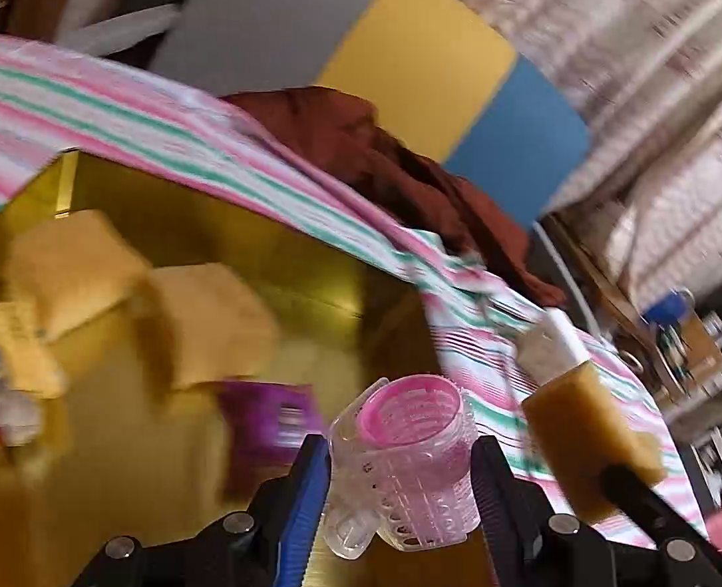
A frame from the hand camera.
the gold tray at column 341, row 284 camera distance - 29.6 cm.
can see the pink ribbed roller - True.
